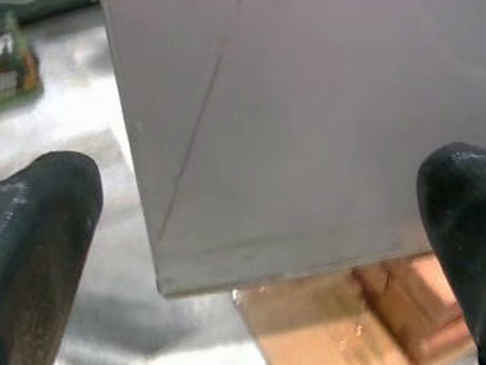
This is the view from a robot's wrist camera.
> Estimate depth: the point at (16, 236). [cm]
Estimated at 6.6 centimeters.
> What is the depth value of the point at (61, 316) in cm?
Looks like 8.3 centimeters.
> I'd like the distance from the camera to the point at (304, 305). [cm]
Roughly 91.0 centimeters from the viewpoint.
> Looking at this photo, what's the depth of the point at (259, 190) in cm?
54.3 centimeters.
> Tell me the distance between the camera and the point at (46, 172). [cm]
It's roughly 8.1 centimeters from the lens.
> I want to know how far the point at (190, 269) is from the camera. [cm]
The camera is 65.8 centimeters from the point at (190, 269).
